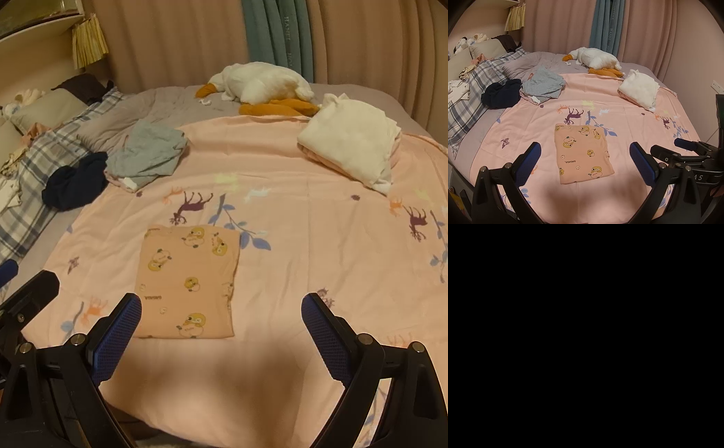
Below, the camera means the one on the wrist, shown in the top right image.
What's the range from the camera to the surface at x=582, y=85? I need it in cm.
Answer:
about 68.6 centimetres
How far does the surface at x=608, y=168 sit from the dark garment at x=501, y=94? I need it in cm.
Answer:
about 65.5 centimetres
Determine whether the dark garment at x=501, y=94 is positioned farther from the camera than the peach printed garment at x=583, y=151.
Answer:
yep
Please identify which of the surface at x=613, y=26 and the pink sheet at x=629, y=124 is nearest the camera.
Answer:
the pink sheet at x=629, y=124
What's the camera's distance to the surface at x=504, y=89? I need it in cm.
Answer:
about 47.8 centimetres
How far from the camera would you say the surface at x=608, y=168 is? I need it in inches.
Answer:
about 12.5 inches
